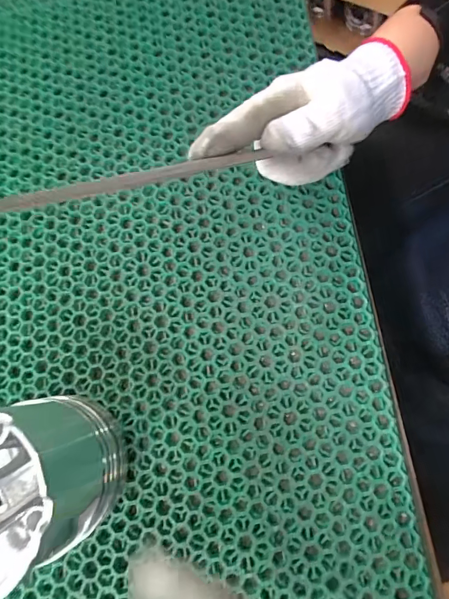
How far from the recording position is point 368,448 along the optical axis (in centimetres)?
27.1

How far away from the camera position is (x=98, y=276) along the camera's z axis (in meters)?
0.330

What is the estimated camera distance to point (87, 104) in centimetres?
35.4

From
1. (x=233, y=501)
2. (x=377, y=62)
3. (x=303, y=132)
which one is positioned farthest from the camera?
(x=233, y=501)

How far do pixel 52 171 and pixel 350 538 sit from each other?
0.358 meters

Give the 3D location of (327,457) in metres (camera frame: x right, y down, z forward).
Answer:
(0.073, 0.107, 0.276)

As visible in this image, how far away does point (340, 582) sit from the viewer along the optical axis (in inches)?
10.46

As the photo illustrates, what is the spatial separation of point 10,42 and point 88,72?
0.283ft

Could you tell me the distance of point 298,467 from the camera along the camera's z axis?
28.0 cm

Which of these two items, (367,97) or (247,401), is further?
(247,401)

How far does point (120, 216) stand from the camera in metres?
0.332

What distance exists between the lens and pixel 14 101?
1.205 feet

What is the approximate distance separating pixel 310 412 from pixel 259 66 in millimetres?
285

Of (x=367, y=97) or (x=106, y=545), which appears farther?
(x=106, y=545)

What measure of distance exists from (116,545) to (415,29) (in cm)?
41.8

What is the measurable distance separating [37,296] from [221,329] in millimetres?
148

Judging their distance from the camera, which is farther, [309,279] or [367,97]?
[309,279]

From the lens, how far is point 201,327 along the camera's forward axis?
307 mm

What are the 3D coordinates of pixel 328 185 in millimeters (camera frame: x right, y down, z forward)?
(84, -91, 299)

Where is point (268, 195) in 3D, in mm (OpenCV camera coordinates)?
(38, -84, 310)

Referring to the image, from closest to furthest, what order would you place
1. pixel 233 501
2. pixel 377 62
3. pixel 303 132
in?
pixel 303 132, pixel 377 62, pixel 233 501

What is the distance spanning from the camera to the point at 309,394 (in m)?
0.284

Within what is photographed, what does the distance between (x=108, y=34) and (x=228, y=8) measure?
112 mm
